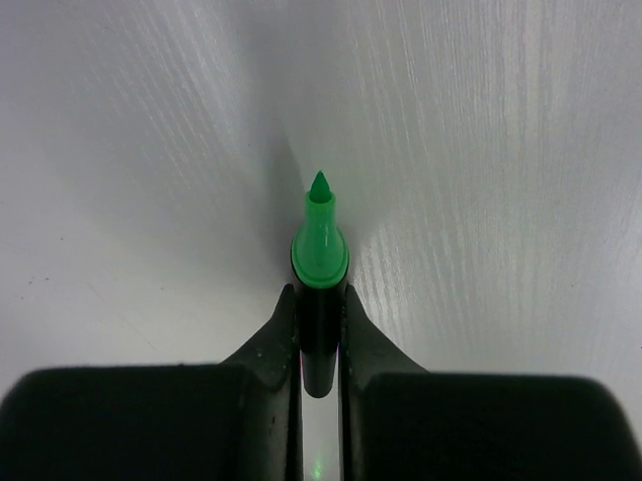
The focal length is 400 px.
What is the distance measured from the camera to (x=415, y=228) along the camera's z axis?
0.419 ft

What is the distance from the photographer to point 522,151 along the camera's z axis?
10.6 centimetres

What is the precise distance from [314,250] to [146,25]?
6.8 centimetres

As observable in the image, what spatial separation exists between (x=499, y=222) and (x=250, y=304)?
98 millimetres

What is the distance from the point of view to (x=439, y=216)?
124 millimetres

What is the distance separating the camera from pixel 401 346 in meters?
0.175

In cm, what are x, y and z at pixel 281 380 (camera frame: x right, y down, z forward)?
(-0.7, 2.3, 6.6)

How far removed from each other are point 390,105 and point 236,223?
62mm

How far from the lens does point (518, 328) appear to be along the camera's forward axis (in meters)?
0.160

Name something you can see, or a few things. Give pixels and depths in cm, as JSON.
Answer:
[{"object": "dark-bodied pen", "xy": [320, 256], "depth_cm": 11.1}]

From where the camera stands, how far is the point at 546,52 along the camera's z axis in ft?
0.293

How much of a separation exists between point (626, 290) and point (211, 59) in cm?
15.7

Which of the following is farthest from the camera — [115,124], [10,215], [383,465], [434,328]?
[434,328]

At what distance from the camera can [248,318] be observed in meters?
0.168

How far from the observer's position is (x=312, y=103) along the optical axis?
102 millimetres

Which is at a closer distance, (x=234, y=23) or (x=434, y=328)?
(x=234, y=23)

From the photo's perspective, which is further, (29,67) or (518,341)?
(518,341)

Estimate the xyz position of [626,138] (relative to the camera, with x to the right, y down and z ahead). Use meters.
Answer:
(0.080, -0.027, 0.102)
